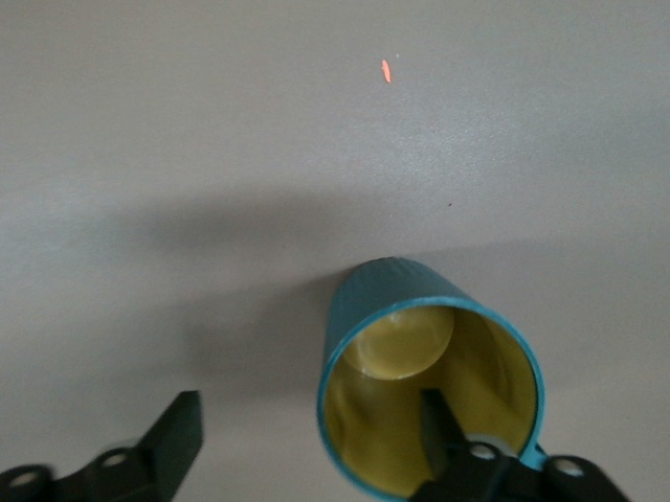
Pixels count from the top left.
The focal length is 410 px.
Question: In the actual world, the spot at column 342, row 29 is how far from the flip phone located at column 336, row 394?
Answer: not in frame

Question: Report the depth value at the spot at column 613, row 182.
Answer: roughly 21.8 cm

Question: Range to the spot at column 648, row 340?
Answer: roughly 23.2 cm

